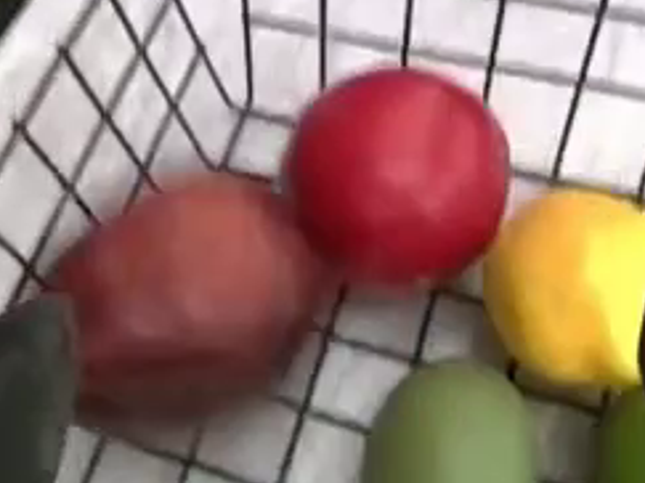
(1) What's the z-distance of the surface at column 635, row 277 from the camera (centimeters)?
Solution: around 22.8 cm
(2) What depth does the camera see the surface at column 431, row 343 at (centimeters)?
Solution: around 27.9 cm
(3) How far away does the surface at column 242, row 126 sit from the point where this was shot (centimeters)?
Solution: around 33.0 cm
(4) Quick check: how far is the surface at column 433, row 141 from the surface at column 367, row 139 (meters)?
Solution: around 0.018 m
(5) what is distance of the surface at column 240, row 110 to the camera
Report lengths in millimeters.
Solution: around 330 mm
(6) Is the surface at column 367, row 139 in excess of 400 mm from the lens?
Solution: no
